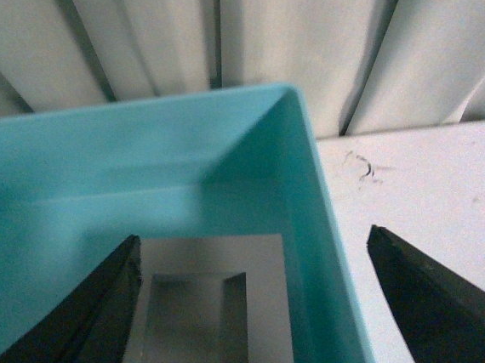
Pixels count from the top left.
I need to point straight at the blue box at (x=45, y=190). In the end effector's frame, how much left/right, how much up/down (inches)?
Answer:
6.5 inches left; 4.3 inches down
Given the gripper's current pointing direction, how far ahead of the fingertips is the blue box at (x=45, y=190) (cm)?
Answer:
18.2 centimetres
